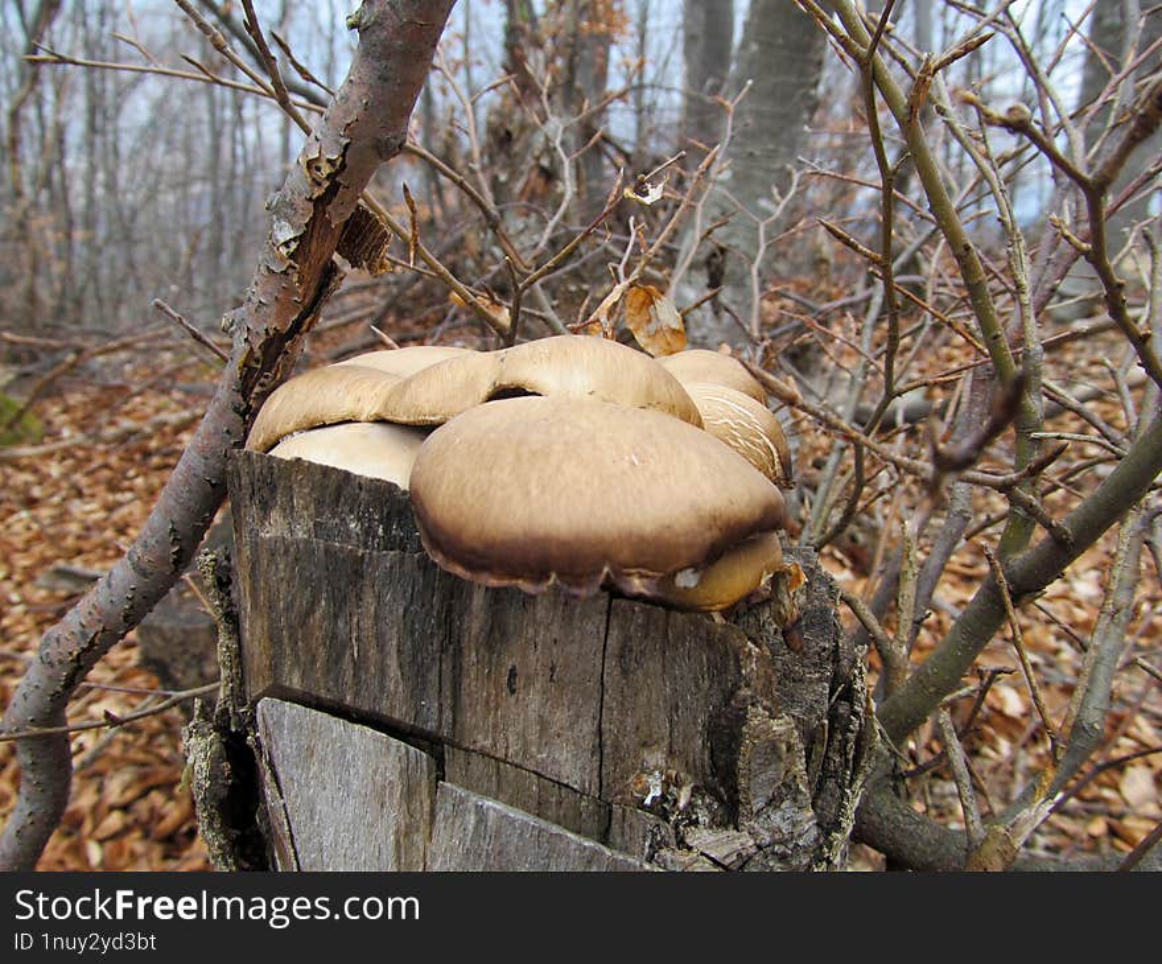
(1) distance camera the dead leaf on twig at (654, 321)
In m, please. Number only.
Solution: 0.410
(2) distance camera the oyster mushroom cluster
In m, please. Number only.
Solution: 0.254
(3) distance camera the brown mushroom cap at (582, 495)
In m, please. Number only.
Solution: 0.247
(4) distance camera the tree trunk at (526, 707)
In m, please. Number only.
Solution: 0.310
